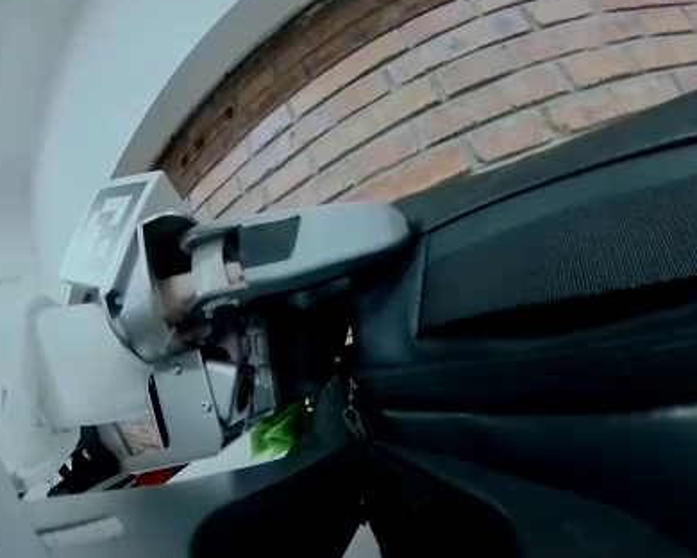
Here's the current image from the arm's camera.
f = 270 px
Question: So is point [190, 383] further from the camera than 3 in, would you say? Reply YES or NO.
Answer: YES

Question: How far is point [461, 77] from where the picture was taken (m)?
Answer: 0.34 m

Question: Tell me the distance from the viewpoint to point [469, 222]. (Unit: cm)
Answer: 10 cm

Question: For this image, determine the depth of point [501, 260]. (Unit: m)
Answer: 0.08 m

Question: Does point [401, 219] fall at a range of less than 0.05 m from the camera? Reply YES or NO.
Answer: NO

